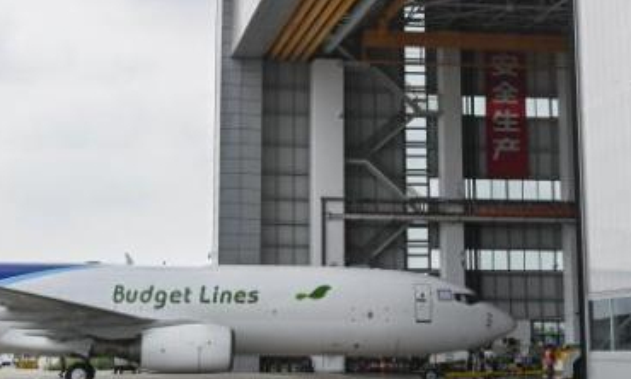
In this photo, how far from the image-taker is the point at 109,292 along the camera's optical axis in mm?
28346

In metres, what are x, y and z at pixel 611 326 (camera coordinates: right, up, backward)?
(4.76, -2.20, -17.88)

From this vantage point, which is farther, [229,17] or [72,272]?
[229,17]

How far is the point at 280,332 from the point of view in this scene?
28.8 metres

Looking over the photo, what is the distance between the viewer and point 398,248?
153ft

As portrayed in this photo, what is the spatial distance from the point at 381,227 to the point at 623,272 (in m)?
29.5

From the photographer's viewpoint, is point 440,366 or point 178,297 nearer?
point 178,297

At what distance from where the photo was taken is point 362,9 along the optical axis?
39.3 meters

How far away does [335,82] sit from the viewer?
45.8 meters

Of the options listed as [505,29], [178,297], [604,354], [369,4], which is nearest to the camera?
[604,354]

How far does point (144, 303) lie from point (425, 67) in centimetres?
2286

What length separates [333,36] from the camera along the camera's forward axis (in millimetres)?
43528

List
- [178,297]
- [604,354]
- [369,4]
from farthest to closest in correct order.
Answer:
[369,4] → [178,297] → [604,354]

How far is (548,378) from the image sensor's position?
33.4m

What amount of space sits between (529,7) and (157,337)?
2103 centimetres

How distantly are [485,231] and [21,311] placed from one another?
2650 cm

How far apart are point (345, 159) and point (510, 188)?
25.0 feet

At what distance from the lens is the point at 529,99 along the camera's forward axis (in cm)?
4936

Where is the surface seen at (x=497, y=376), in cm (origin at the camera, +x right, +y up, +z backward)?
(602, -617, -3703)

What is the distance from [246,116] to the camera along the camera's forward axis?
44.8 meters

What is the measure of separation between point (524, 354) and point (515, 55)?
12574mm

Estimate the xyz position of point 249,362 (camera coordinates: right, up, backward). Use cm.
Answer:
(-249, -656, -4251)

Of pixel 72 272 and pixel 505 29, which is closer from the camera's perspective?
pixel 72 272
